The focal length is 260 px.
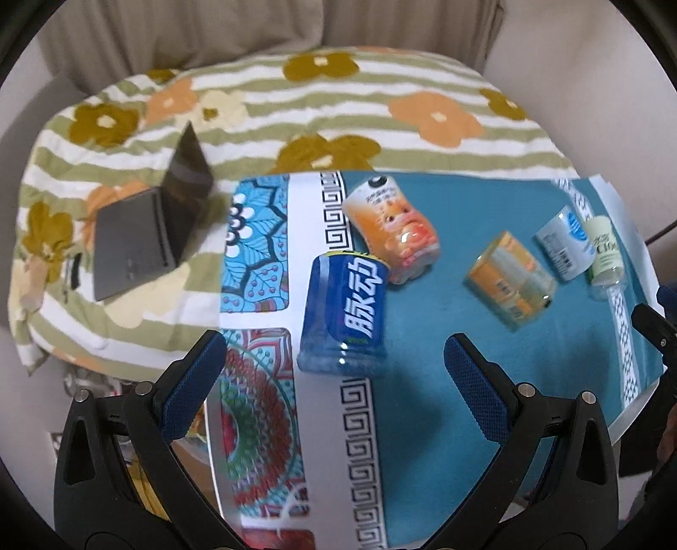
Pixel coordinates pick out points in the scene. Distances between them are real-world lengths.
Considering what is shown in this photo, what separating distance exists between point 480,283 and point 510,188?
0.640 feet

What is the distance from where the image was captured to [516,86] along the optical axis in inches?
32.33

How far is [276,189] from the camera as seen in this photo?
0.28 metres

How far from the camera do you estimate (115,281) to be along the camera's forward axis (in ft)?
1.28

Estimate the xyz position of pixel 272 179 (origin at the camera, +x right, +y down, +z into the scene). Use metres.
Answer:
(-0.078, -0.098, 0.296)

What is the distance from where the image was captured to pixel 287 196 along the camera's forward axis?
0.915 feet

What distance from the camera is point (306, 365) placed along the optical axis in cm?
16.5

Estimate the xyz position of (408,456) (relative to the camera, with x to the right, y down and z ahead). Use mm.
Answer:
(61, 169, 173)

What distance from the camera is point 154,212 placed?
0.51 m

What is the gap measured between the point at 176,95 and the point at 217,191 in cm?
58.4

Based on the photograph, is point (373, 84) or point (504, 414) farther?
point (373, 84)

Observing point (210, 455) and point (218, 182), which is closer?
point (210, 455)

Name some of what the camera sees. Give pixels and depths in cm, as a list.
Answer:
- yellow cup (510, 281): 19.1 cm

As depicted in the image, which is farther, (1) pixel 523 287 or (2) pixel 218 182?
(2) pixel 218 182

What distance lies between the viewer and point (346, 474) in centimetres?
16.6

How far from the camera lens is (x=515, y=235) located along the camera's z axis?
27.1 centimetres

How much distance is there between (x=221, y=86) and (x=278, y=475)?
3.305ft

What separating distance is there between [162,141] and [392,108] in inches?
26.87
